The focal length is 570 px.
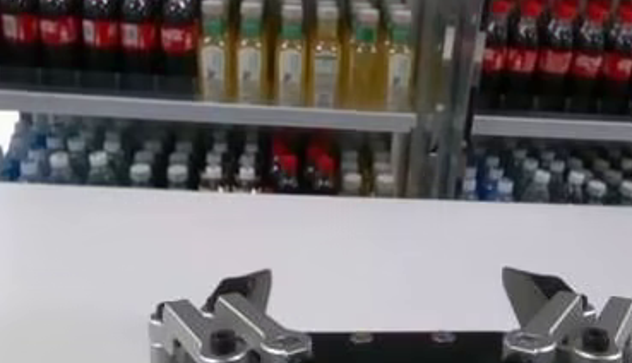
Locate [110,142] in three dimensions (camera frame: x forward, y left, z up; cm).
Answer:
(123.7, 43.9, 8.5)

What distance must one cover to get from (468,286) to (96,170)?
0.886m

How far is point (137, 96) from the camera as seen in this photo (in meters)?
1.091

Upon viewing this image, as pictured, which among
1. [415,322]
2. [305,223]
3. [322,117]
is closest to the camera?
[415,322]

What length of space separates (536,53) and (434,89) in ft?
0.856

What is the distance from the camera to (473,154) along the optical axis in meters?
1.366

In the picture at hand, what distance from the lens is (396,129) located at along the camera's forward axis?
3.673 ft

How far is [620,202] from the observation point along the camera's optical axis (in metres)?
1.240

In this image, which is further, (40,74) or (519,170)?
(519,170)

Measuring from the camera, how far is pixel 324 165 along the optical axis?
46.29 inches

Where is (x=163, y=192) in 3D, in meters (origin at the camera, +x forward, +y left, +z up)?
(0.601, 0.157, -0.010)

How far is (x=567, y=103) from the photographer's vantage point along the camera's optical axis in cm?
116.0

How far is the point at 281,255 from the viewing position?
0.515 meters

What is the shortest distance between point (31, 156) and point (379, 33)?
775mm

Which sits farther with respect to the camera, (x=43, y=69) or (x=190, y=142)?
(x=190, y=142)

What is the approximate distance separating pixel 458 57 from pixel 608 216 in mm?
464

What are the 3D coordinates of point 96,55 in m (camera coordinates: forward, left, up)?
(1.069, 0.410, 0.238)

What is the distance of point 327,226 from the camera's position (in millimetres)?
562

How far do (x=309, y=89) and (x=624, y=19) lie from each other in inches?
26.55

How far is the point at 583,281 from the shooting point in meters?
0.502

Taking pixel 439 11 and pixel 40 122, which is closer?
pixel 439 11

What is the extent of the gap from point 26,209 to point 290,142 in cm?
74.4

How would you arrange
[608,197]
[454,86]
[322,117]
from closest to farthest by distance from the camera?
[454,86] → [322,117] → [608,197]
